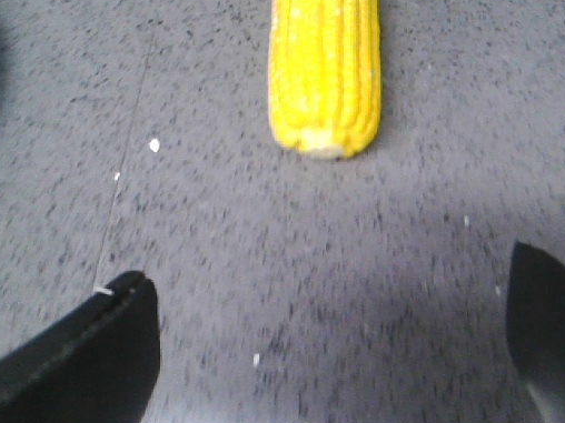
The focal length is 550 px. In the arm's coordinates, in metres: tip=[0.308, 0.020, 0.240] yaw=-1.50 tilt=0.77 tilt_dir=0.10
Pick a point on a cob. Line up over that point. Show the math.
Cob: at (325, 64)
Spot straight below the gripper: (350, 350)
Gap right in the picture ≈ -0.005 m
Gap up in the picture ≈ 0.112 m
Picture right, in the arm's axes = (cos(yaw), sin(yaw)) = (cos(-1.50), sin(-1.50)) = (0.071, -0.997)
Picture up, in the arm's axes = (-sin(yaw), cos(yaw)) = (0.997, 0.071)
Move = gap right × picture right + gap up × picture up = -0.005 × (0.071, -0.997) + 0.112 × (0.997, 0.071) = (0.111, 0.013) m
New position = tip + move = (0.308, 0.020) + (0.111, 0.013) = (0.419, 0.033) m
Distance to move = √(0.111² + 0.013²) = 0.112 m
Lined up already (within 0.02 m)? 0.112 ≥ 0.02, so no
